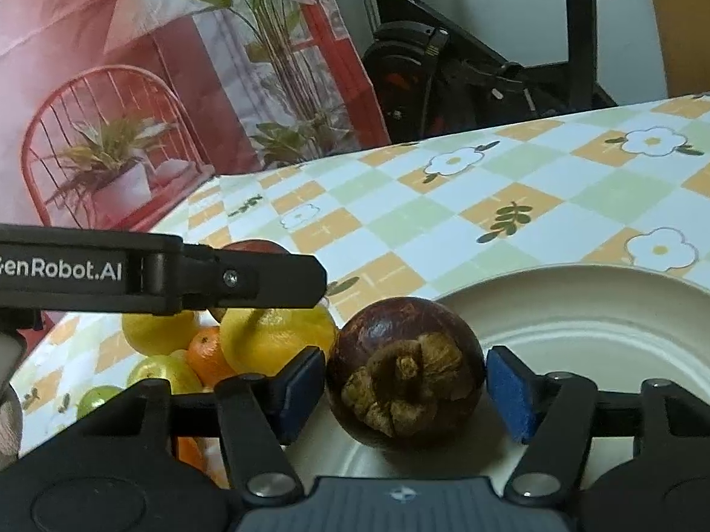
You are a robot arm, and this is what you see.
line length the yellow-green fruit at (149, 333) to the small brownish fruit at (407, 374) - 227 mm.
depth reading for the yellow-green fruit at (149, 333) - 268 mm.
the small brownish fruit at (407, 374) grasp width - 46 mm.
